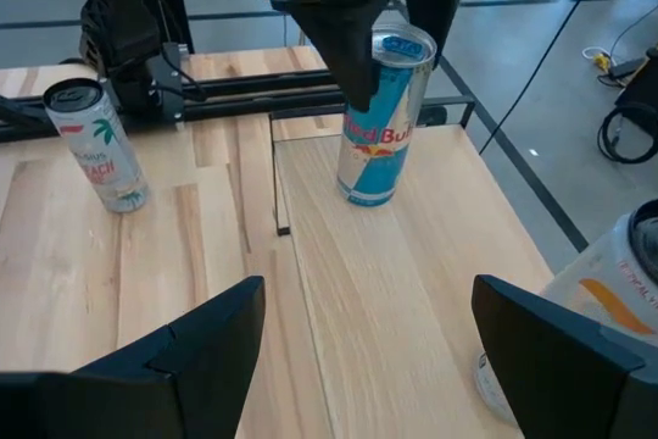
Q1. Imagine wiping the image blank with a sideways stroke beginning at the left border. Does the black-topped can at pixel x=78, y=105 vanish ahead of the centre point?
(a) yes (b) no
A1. (a) yes

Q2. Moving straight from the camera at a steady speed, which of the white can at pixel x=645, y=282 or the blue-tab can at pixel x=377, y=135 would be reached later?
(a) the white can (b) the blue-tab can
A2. (b) the blue-tab can

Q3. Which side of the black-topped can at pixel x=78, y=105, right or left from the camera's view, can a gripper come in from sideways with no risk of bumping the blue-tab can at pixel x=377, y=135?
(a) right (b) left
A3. (b) left

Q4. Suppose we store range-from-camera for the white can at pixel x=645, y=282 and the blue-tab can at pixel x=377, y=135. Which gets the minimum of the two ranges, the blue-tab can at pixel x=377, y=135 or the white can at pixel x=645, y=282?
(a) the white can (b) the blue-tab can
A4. (a) the white can

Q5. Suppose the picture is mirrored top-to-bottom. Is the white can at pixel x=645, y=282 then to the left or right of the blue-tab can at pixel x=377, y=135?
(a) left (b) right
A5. (b) right

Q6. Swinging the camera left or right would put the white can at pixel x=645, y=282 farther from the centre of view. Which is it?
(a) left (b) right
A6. (a) left

